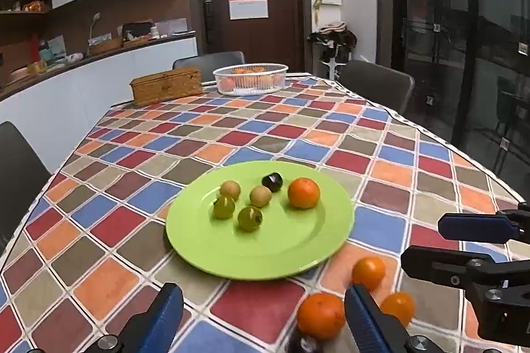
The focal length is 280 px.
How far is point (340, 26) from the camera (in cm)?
182.0
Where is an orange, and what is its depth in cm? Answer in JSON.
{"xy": [303, 193], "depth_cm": 32.7}
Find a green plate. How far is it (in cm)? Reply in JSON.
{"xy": [289, 242], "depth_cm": 29.8}
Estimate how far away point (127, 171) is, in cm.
47.2
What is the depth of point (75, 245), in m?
0.317
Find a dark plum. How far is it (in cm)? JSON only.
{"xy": [303, 351], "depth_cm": 18.4}
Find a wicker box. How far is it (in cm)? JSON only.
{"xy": [166, 85], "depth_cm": 86.2}
